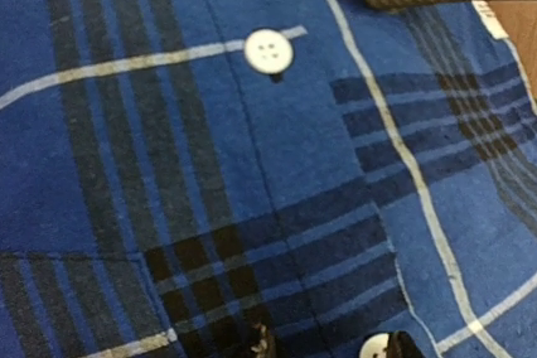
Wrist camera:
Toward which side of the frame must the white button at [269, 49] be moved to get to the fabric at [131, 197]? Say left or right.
left

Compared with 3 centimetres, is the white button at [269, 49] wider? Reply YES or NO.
NO

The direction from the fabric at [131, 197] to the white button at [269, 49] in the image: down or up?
up

